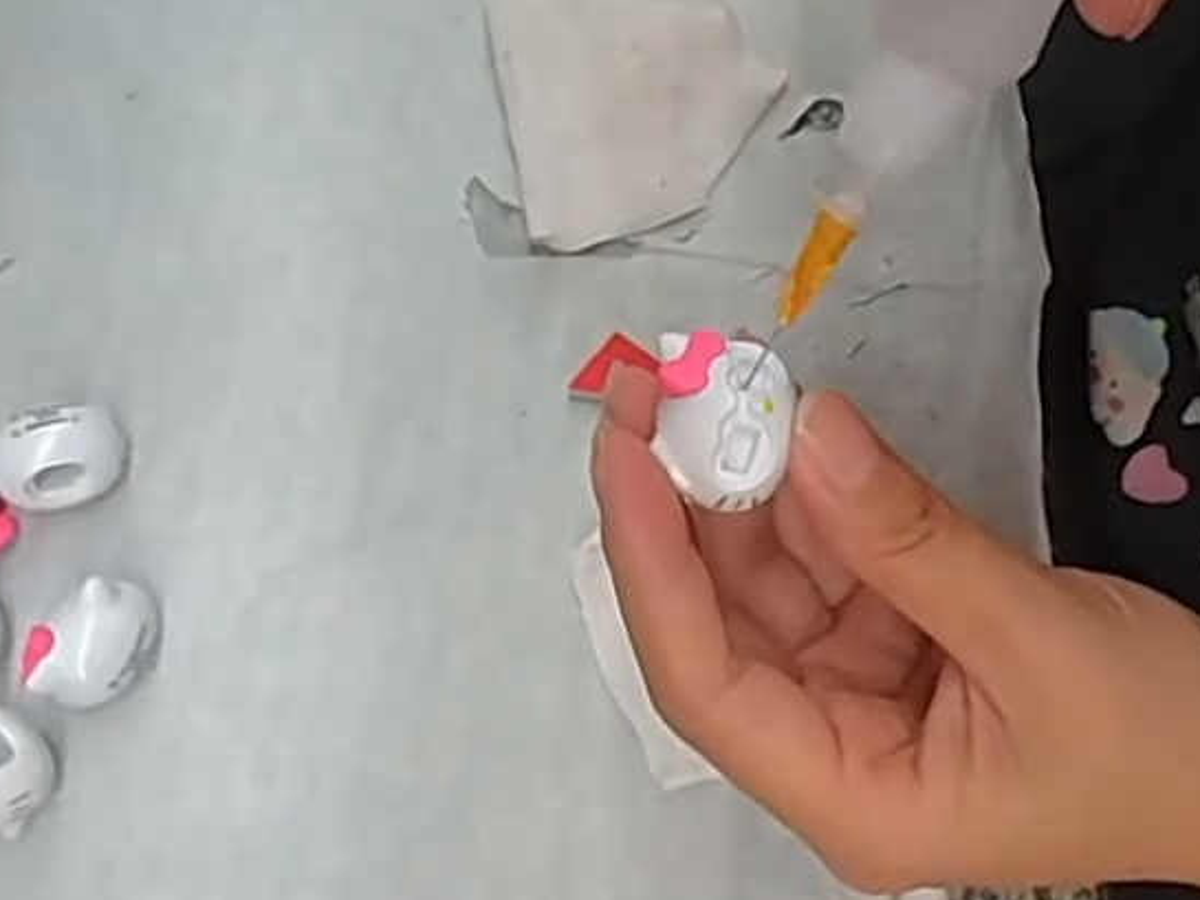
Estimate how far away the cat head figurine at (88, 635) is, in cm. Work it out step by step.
Edge pixels: (20, 643), (159, 643)
True span ≈ 2.8 cm
Span in the image = 159 - 20 = 139 px
Focal length ≈ 1300 px
Depth = focal length · true span / span in the image = 1300 · 2.8 / 139 = 26.2 cm
